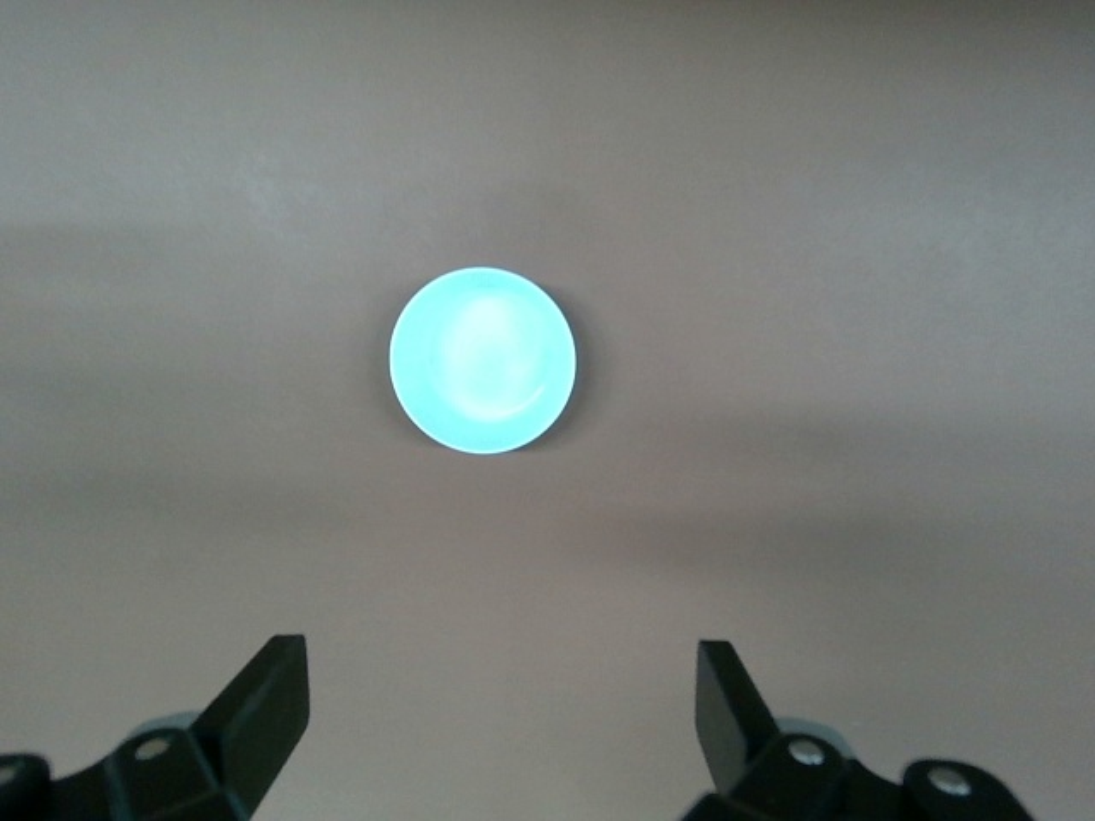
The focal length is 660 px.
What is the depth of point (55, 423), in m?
0.488
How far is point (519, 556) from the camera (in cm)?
49.5
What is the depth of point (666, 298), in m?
0.458
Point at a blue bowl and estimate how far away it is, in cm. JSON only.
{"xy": [485, 360], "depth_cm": 46.1}
